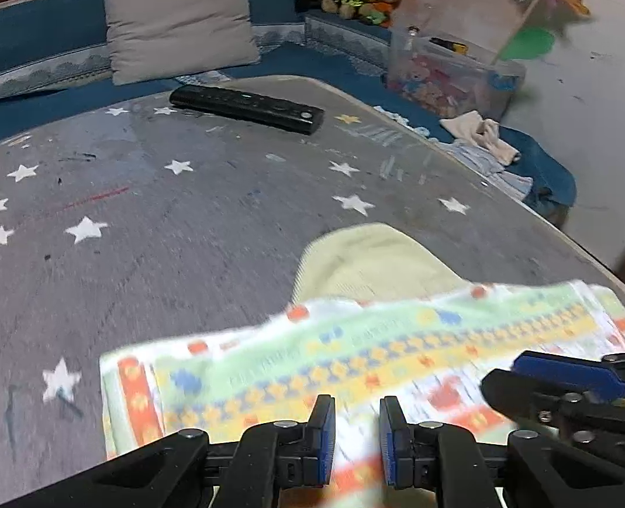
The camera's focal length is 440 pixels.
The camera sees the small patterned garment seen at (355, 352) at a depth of 190 mm.
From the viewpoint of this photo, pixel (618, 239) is 1203 mm away.
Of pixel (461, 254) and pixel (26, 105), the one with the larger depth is pixel (26, 105).
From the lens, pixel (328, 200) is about 329 mm away.
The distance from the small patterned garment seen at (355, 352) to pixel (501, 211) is 238 mm.
